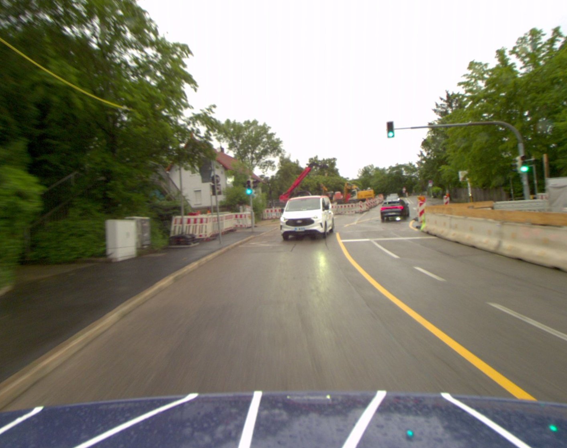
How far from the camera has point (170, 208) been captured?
16.5 meters

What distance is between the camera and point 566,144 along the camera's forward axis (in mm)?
23115

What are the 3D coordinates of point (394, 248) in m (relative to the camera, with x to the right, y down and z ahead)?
(3.54, 0.76, 12.18)

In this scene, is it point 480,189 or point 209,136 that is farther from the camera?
point 480,189

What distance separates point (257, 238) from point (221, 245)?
2.93 metres

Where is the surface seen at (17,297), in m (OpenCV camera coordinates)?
(-5.14, 1.41, 6.75)

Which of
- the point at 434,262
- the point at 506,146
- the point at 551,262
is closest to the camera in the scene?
the point at 551,262

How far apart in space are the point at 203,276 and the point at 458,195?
143 ft

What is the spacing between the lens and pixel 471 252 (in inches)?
414

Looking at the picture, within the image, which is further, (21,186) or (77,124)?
(77,124)

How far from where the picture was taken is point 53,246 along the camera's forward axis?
10.5m

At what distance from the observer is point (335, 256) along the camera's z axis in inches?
425

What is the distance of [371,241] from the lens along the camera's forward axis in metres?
13.9

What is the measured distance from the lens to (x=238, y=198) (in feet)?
95.6

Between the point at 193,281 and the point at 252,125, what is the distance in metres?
60.3

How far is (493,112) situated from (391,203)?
8450 mm

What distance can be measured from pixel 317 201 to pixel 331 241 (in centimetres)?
471

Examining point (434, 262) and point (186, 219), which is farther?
point (186, 219)

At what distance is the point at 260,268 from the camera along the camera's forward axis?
931cm

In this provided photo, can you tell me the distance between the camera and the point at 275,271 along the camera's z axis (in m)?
8.68

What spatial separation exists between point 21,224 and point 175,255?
231 inches

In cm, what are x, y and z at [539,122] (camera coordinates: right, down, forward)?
(1615, -646, 2420)

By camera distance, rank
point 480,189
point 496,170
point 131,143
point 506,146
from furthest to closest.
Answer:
1. point 480,189
2. point 496,170
3. point 506,146
4. point 131,143
